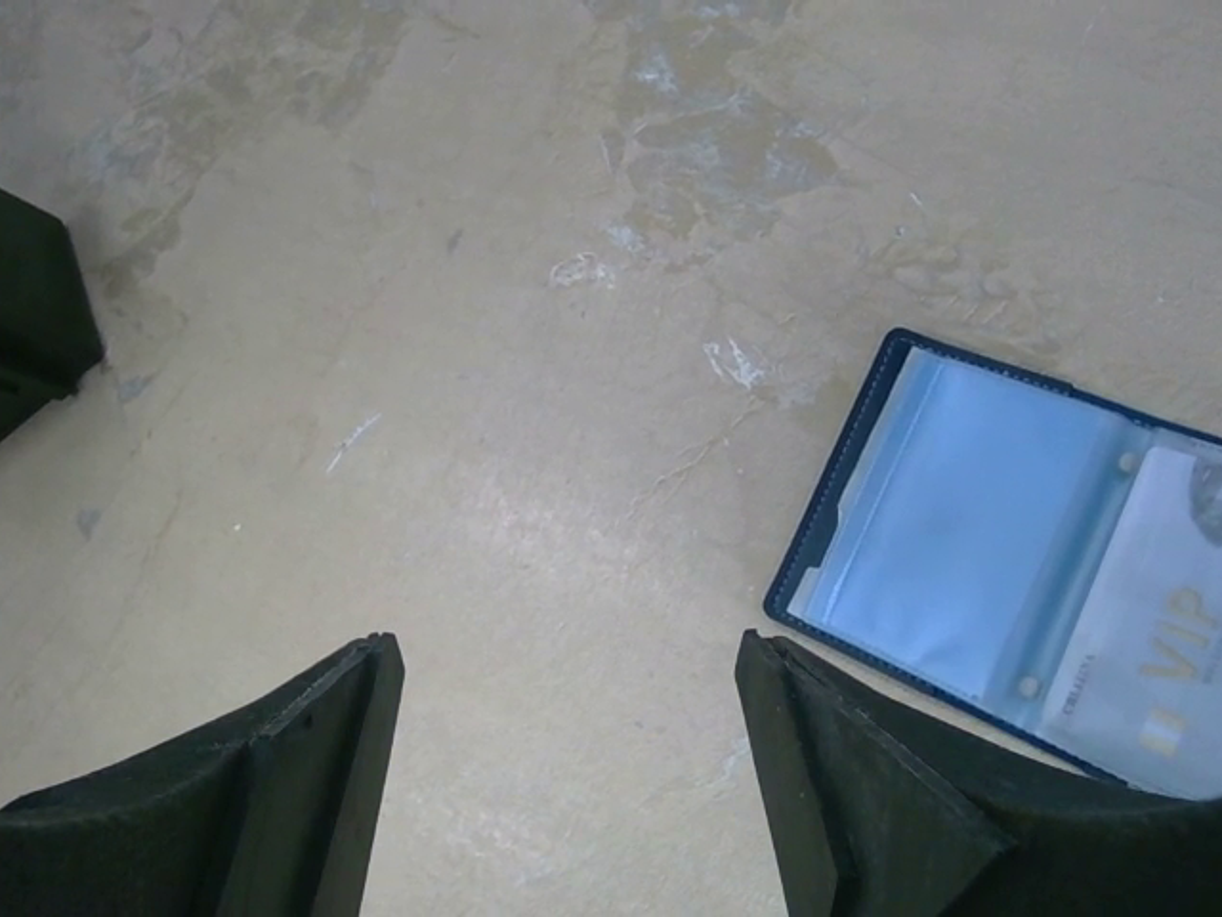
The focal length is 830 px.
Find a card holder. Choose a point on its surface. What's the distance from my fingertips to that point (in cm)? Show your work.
Where the fingertips would meet: pixel (571, 617), depth ≈ 14.8 cm
Card holder: pixel (1098, 572), depth ≈ 23.6 cm
Forward = object depth - fingertip depth = 23.6 - 14.8 = 8.8 cm
Right of the fingertips ≈ 15.0 cm
Down from the fingertips ≈ 0.3 cm
Total distance = √(forward² + right² + down²) = √(8.8² + 15.0² + 0.3²) = 17.4 cm
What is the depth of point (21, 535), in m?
0.428
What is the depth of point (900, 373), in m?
0.266
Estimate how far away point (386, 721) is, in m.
0.138
